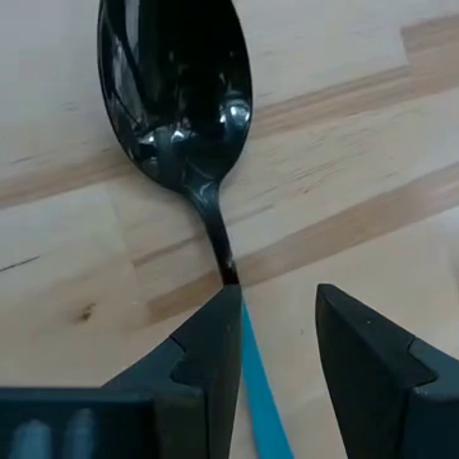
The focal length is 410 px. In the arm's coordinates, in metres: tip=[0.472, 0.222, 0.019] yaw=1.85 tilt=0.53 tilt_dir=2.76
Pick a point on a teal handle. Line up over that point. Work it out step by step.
Teal handle: at (256, 384)
Going straight down, the gripper lands at: (252, 297)
Offset right in the picture ≈ 0.001 m
Offset up in the picture ≈ -0.027 m
Picture right, in the arm's axes = (cos(yaw), sin(yaw)) = (cos(1.85), sin(1.85)) = (-0.276, 0.961)
Picture up, in the arm's axes = (-sin(yaw), cos(yaw)) = (-0.961, -0.276)
Move = offset right × picture right + offset up × picture up = 0.001 × (-0.276, 0.961) + (-0.027) × (-0.961, -0.276) = (0.026, 0.008) m
Target = tip + move = (0.472, 0.222) + (0.026, 0.008) = (0.498, 0.230) m
Length of the move = √(0.026² + 0.008²) = 0.027 m
Lined up already (within 0.02 m)? 0.027 ≥ 0.02, so no
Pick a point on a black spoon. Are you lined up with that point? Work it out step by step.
Black spoon: at (174, 89)
Going straight down, the gripper lands at: (252, 297)
Offset right in the picture ≈ -0.028 m
Offset up in the picture ≈ 0.059 m
Picture right, in the arm's axes = (cos(yaw), sin(yaw)) = (cos(1.85), sin(1.85)) = (-0.276, 0.961)
Picture up, in the arm's axes = (-sin(yaw), cos(yaw)) = (-0.961, -0.276)
Move = offset right × picture right + offset up × picture up = -0.028 × (-0.276, 0.961) + 0.059 × (-0.961, -0.276) = (-0.049, -0.043) m
Target = tip + move = (0.472, 0.222) + (-0.049, -0.043) = (0.423, 0.179) m
Length of the move = √((-0.049)² + (-0.043)²) = 0.065 m
Lined up (within 0.02 m)? 0.065 ≥ 0.02, so no
